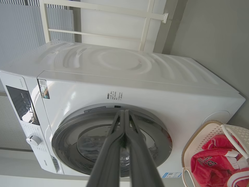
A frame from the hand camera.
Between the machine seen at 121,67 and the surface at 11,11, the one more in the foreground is the machine seen at 121,67.
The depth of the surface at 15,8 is 110.1 cm.
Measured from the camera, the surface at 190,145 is 52.9 cm away.
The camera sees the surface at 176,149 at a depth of 54.6 cm.
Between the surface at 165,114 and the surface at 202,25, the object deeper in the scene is the surface at 202,25.
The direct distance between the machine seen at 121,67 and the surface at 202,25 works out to 64.5 cm.
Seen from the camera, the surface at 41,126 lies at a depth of 49.4 cm.
